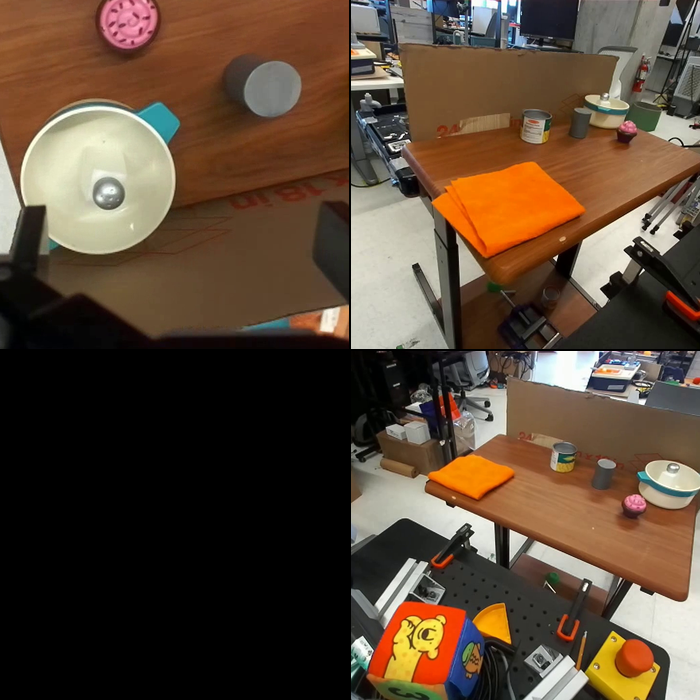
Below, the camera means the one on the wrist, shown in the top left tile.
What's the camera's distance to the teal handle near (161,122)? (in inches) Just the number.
15.4
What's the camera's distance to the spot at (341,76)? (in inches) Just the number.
18.0
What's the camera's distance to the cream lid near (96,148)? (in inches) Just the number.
16.5
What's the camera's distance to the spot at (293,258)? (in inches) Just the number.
14.4
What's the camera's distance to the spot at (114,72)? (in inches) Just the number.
16.8
